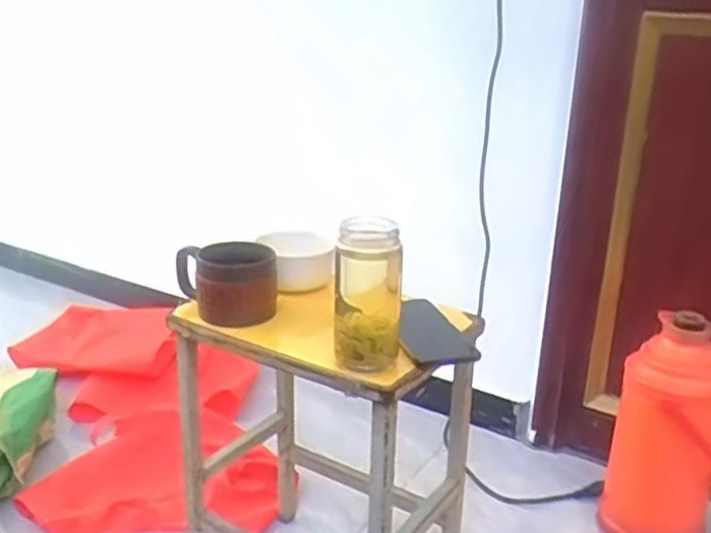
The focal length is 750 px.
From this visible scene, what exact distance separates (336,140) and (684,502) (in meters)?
0.977

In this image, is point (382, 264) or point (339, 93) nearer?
point (382, 264)

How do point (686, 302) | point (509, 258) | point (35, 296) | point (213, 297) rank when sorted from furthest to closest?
point (35, 296)
point (686, 302)
point (509, 258)
point (213, 297)

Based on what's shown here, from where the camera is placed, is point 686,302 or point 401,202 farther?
point 686,302

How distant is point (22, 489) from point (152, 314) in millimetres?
660

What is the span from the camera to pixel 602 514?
1207mm

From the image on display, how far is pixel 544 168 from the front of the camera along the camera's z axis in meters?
1.159

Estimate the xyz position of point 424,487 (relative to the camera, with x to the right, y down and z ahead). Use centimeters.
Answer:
(12.3, 39.3, 133.5)

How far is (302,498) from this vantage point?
122.9cm

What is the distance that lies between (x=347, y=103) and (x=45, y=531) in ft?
3.199

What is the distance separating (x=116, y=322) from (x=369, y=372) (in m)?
1.204

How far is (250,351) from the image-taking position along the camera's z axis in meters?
0.840

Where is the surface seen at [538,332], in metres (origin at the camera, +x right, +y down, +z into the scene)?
(0.328, 0.117, 1.344)

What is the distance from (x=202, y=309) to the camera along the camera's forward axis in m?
0.890

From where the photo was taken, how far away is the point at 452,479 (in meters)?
0.998

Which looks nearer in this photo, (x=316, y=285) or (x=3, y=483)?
(x=316, y=285)

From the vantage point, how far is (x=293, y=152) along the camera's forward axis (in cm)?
179.4

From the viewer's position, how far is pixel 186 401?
95.7 centimetres

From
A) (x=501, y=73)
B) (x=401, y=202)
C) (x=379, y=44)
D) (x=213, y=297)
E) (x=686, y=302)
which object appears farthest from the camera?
(x=686, y=302)

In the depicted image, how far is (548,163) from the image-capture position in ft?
3.777

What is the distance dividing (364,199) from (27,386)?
2.510 feet

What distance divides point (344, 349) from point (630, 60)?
0.621 meters

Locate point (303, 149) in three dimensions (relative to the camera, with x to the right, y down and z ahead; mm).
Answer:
(-121, -275, 1756)
